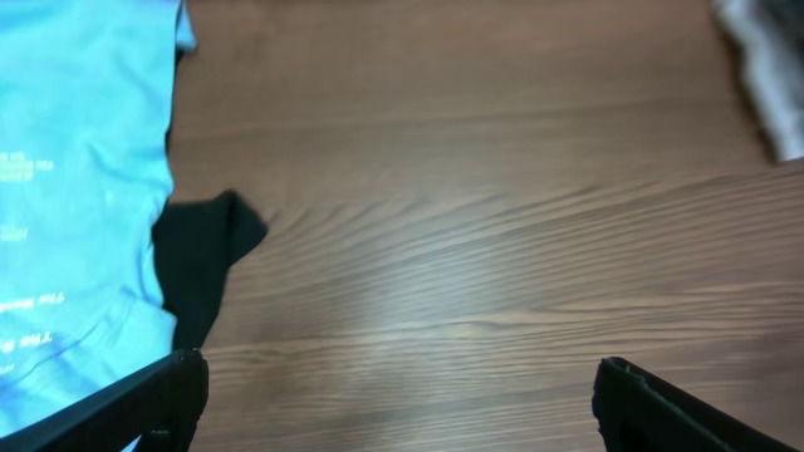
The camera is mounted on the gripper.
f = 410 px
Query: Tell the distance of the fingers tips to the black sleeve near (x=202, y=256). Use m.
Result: It measures 0.31 m.
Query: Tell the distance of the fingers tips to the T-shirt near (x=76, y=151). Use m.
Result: It measures 0.42 m.
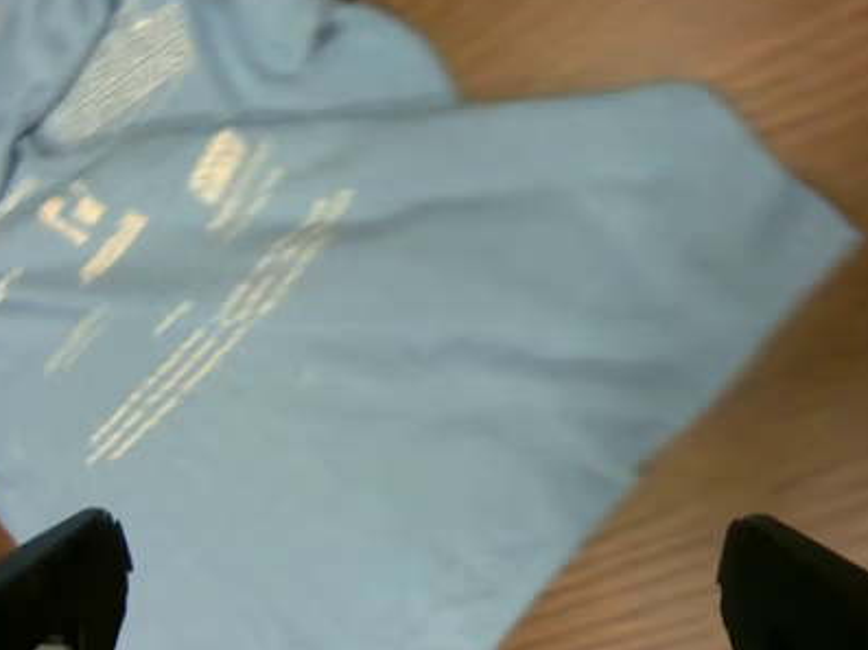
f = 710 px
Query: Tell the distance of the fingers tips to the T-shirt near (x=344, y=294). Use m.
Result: It measures 0.27 m.
